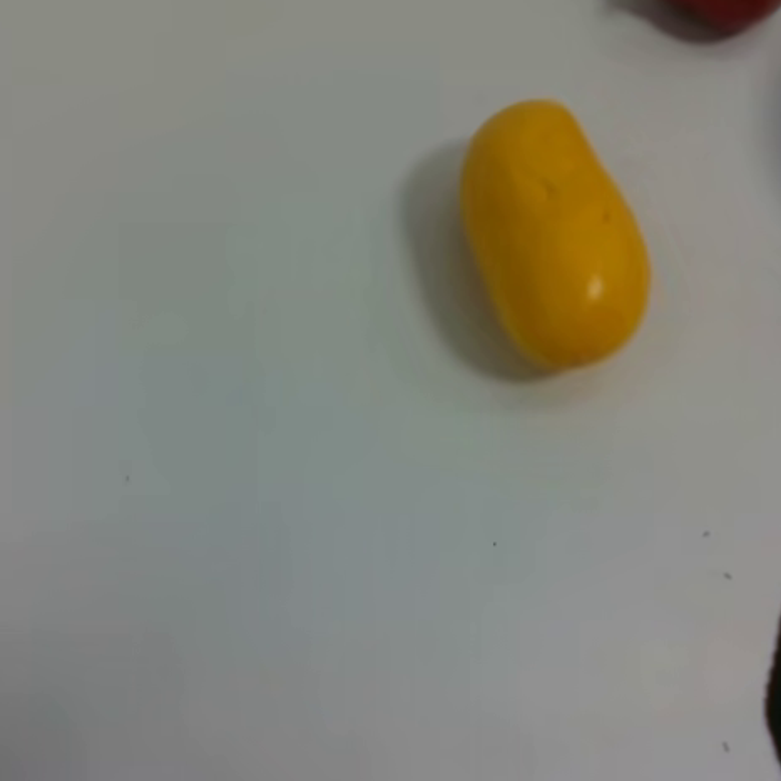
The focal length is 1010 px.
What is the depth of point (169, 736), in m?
0.324
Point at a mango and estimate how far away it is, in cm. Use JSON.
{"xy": [561, 255], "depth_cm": 35.7}
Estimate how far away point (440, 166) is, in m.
0.445
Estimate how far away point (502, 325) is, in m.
0.406
